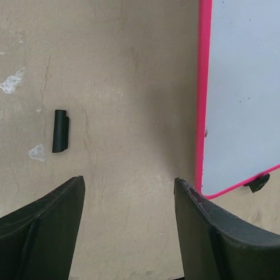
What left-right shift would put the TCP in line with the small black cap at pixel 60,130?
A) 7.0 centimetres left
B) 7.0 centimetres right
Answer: A)
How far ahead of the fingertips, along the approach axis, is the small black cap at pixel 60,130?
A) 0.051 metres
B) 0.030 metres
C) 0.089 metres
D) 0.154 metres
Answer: C)
